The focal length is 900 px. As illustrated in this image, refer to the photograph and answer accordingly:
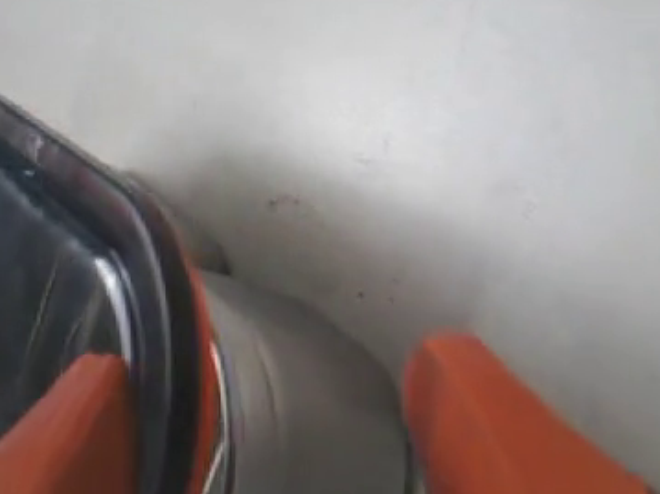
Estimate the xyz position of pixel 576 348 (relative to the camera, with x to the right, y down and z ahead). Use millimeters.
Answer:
(48, 20, 185)

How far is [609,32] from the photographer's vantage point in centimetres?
18.8

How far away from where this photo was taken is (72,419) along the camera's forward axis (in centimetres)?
9.6

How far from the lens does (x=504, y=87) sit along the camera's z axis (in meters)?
0.21

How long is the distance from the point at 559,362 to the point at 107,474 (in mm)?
111

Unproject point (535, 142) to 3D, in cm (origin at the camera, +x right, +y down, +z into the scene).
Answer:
(4.4, -2.3, 19.8)

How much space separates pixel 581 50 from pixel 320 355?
8.6cm

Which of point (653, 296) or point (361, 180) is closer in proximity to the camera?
point (653, 296)

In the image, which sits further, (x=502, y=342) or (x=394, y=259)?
(x=394, y=259)

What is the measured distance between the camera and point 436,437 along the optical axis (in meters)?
0.11

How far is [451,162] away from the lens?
215 millimetres

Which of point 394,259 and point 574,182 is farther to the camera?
point 394,259

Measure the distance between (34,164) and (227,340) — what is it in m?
0.07

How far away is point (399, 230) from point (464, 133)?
0.03 m

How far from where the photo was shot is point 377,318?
0.738 feet

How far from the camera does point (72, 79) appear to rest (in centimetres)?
37.8

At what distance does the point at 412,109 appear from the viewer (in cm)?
22.6

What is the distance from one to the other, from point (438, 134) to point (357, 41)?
1.73 inches

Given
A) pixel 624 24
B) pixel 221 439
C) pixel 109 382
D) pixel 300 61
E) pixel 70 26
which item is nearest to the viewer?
pixel 109 382

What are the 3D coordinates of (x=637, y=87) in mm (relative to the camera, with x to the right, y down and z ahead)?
(61, -32, 182)

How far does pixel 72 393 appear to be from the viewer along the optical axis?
3.98 inches

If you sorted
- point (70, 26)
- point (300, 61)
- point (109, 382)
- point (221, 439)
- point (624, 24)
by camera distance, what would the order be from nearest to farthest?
1. point (109, 382)
2. point (221, 439)
3. point (624, 24)
4. point (300, 61)
5. point (70, 26)

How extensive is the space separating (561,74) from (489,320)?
55mm
